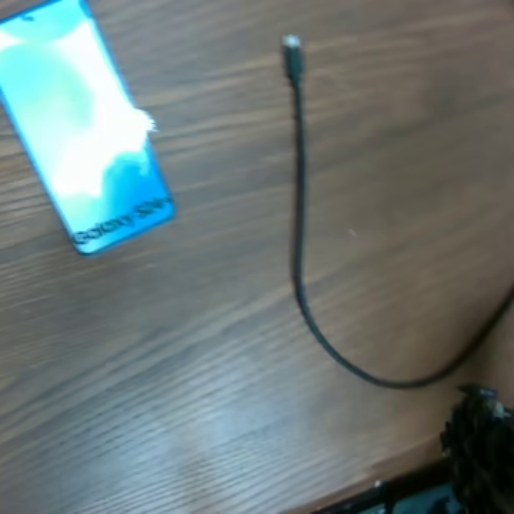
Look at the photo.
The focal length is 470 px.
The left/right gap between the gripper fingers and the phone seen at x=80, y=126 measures 7.8 centimetres left.
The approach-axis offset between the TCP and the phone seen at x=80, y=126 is 24.3 centimetres.
